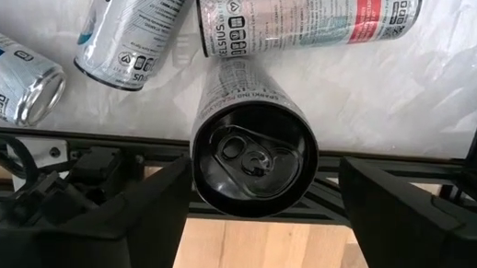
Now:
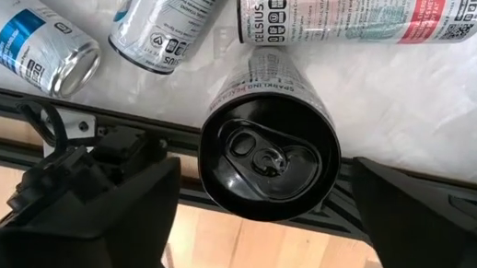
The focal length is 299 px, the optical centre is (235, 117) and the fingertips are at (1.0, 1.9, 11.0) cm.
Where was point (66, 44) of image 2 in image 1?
[30, 71]
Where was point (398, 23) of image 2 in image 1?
[344, 27]
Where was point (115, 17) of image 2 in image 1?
[79, 40]
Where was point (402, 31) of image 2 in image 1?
[349, 33]
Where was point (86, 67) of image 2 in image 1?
[51, 92]
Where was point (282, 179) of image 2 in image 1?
[268, 178]
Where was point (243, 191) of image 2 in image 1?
[233, 192]
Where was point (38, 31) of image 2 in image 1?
out of view
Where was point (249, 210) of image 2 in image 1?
[238, 209]
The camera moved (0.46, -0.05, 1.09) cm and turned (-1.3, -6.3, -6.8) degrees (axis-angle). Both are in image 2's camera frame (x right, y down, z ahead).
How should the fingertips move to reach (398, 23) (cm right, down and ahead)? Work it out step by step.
Match in image 1: (344, 27)
Lens distortion: small
With the camera's turn undone = (344, 27) rotated by (1.3, 6.3, 6.8) degrees = (395, 31)
Disparity in y = 31 - 23 = 8 px, too small to triangulate
Depth ≈ 18.1 cm
Right of the camera = (x - centre x) * depth / focal length = (398 - 235) * 18.1 / 299 = 9.9 cm
Down from the camera = (y - centre y) * depth / focal length = (23 - 117) * 18.1 / 299 = -5.7 cm
Offset = (right, down, depth) - fingertips = (9.9, -5.7, 18.1) - (1.0, 1.9, 11.0) = (8.9, -7.6, 7.1) cm
Is that point where the fingertips would close? no
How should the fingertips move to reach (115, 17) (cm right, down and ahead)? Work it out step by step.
Match in image 1: (79, 40)
Lens distortion: small
With the camera's turn undone = (79, 40) rotated by (1.3, 6.3, 6.8) degrees = (128, 21)
Disparity in x = 128 - 115 = 13 px
Pixels from centre = 128 - 235 = -107 px
Depth = (focal length * move right - pixels from centre * move ahead) / disparity = (299 * 0.46 - (-107) * 1.09) / 13 = (137.54 - (-116.63)) / 13 = 254.17 / 13 = 19.6 cm
Right of the camera = (x - centre x) * depth / focal length = (115 - 235) * 19.6 / 299 = -7.9 cm
Down from the camera = (y - centre y) * depth / focal length = (17 - 117) * 19.6 / 299 = -6.6 cm
Offset = (right, down, depth) - fingertips = (-7.9, -6.6, 19.6) - (1.0, 1.9, 11.0) = (-8.9, -8.5, 8.6) cm
Is that point where the fingertips would close? no
